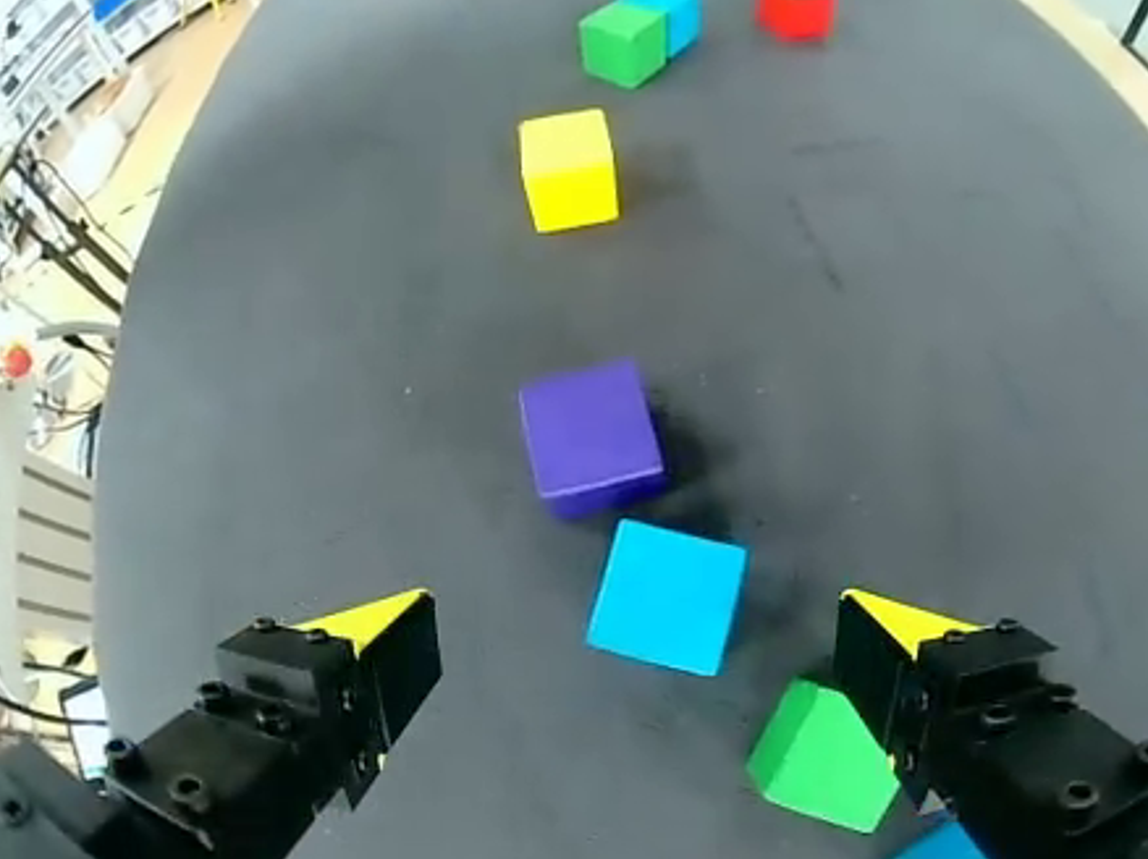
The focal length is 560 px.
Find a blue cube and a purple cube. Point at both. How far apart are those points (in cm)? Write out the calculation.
Blue cube: at (669, 595), depth ≈ 11.6 cm
Purple cube: at (588, 436), depth ≈ 13.1 cm
Gap in the image plane ≈ 3.9 cm
Depth gap = 13.1 - 11.6 = 1.5 cm
Straight-line distance = √(gap in the image plane² + depth gap²) = √(3.9² + 1.5²) = 4.2 cm
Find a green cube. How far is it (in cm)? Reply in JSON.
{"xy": [819, 755], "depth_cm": 10.1}
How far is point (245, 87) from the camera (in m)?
0.26
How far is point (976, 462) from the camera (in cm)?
15.8
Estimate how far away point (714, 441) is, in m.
0.16
